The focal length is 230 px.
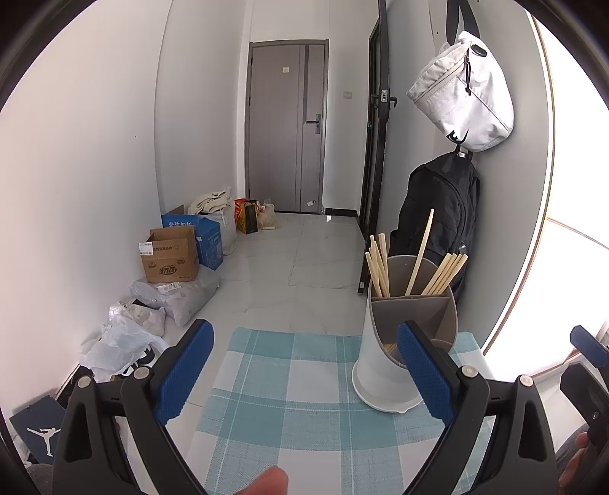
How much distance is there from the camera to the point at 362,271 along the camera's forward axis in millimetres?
1224

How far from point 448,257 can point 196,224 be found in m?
1.18

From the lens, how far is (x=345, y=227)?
2196 millimetres

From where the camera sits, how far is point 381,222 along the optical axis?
1.44m

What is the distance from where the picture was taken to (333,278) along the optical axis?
1.36 metres

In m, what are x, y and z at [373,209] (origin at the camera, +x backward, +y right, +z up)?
(-1.017, 0.314, 0.227)

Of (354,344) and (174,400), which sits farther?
(354,344)

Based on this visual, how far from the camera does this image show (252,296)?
3.847 ft

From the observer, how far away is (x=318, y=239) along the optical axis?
188.9cm

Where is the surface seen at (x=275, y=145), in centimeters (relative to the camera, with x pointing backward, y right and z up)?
(-226.3, -30.6, 120.8)

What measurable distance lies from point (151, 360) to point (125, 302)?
0.37 meters

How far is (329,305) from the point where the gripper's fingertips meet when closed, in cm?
102.7

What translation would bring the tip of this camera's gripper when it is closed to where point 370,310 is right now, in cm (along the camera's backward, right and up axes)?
(-10.3, 6.9, -1.8)

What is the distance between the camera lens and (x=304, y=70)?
6.033 ft

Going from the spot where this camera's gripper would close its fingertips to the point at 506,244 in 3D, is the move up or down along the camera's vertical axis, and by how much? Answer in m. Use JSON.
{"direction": "up", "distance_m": 0.066}

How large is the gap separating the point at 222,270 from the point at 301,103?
1.86 meters

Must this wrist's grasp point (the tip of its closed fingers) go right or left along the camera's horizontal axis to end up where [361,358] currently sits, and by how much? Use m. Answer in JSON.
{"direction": "right", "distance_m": 0.071}

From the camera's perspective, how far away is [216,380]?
0.927ft

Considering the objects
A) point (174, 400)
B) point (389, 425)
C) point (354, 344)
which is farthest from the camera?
point (354, 344)

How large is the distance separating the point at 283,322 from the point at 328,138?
1.94 metres

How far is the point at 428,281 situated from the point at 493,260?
0.948 feet

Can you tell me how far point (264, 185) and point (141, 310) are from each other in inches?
77.42

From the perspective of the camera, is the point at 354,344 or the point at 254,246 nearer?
the point at 354,344

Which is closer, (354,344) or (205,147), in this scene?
(354,344)

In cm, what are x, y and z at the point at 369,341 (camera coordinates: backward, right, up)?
(-23.4, 7.0, -8.7)

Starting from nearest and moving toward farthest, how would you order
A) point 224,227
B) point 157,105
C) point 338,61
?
point 157,105 → point 224,227 → point 338,61

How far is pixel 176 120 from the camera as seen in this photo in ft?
3.64
